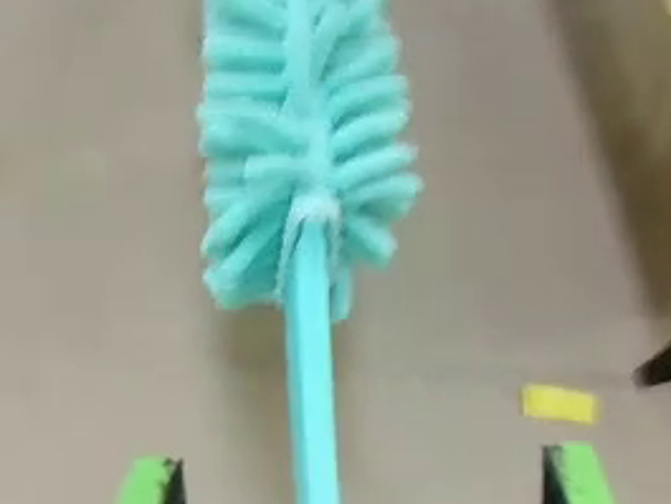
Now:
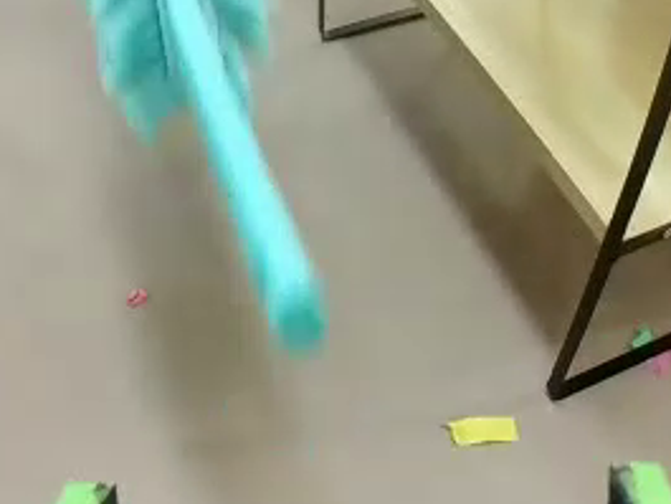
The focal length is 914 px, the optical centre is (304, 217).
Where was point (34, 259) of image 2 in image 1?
[99, 86]
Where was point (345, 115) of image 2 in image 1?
out of view
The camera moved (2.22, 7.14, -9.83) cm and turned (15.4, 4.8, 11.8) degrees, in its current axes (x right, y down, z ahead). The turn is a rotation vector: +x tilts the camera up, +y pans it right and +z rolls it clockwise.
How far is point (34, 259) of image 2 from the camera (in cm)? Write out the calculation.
Match in image 1: (99, 86)
Lens distortion: too large to triangulate
Depth by eye ≈ 66.0 cm
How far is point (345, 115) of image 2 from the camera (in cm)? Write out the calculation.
Match in image 1: out of view, so can't triangulate
Depth by eye ≈ 75.2 cm
